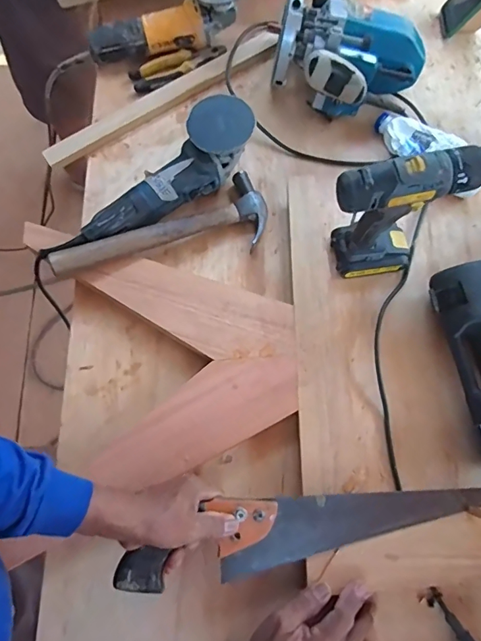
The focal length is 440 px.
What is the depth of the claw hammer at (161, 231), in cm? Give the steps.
Opposite edges: (59, 276), (257, 191)
Real span across the view ≈ 32.3 cm
Span in pixels = sqrt((257 - 59)^2 + (276 - 191)^2) = 215 px
Distance from the camera = focal length * real span / span in pixels = 440 * 32.3 / 215 = 66.1 cm
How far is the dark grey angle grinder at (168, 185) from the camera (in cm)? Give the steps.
Opposite edges: (224, 94), (89, 241)
Real span across the view ≈ 30.2 cm
Span in pixels = sqrt((224 - 89)^2 + (241 - 94)^2) = 200 px
Distance from the camera = focal length * real span / span in pixels = 440 * 30.2 / 200 = 66.4 cm
